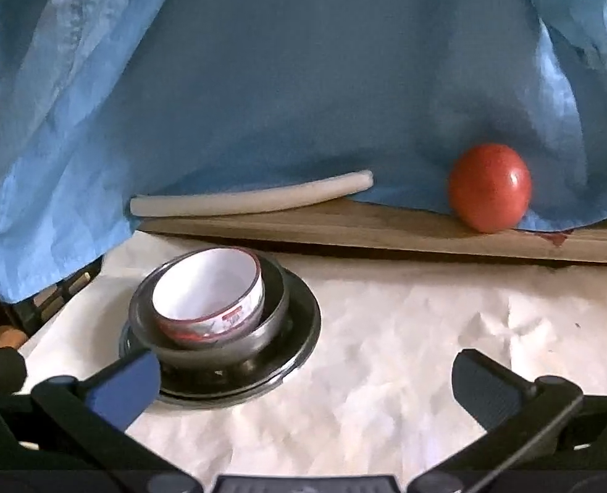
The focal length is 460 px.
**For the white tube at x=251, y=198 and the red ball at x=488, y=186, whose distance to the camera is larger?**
My answer is the white tube.

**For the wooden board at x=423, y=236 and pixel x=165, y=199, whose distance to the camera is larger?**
My answer is pixel x=165, y=199.

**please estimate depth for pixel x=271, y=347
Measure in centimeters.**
Somewhere near 31.0 cm.

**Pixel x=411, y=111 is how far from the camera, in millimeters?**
Roughly 363 mm from the viewpoint.

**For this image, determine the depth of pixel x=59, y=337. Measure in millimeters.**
About 346 mm from the camera.

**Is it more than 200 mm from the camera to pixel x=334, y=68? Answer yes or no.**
yes

